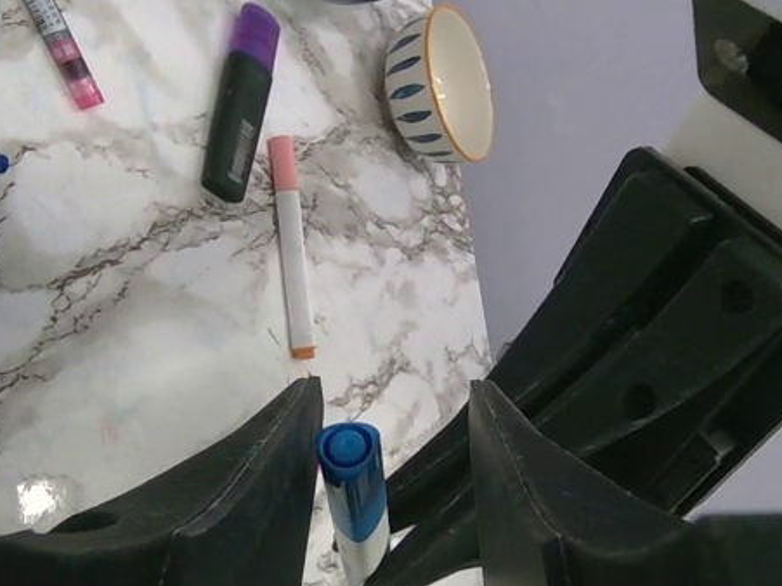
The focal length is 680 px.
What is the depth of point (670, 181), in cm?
16.8
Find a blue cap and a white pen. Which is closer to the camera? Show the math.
Blue cap: pixel (347, 448), depth ≈ 12.9 cm
White pen: pixel (283, 153), depth ≈ 37.1 cm
Comparison: 12.9 < 37.1
Closer to the camera: blue cap
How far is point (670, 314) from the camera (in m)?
0.160
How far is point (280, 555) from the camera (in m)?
0.105
